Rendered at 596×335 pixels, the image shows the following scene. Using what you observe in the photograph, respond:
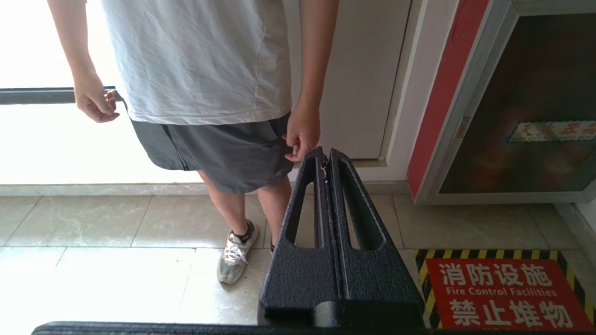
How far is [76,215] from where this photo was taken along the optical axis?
57.63 inches

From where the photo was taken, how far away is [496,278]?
1170 millimetres

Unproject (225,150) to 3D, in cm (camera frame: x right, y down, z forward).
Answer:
(-15.8, -4.3, 66.7)

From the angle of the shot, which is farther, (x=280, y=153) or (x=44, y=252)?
(x=44, y=252)

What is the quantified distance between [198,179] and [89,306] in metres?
0.651

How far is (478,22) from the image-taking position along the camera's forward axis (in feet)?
2.483

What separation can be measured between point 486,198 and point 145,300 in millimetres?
1399

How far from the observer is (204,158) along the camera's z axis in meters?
0.696

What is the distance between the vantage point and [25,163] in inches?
55.44

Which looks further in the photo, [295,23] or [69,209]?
[69,209]

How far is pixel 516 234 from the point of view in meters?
1.283

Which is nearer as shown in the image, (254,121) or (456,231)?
(254,121)

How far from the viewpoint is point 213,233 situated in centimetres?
136.3

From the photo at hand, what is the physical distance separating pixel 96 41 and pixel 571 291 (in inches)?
75.59

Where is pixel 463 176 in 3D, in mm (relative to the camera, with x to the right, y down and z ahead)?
(610, 22, 1117)

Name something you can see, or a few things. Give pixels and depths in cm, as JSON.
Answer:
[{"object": "red floor sign", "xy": [507, 293], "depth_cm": 113.1}]

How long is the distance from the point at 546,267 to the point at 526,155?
0.502 m

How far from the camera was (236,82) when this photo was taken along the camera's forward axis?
0.559 m
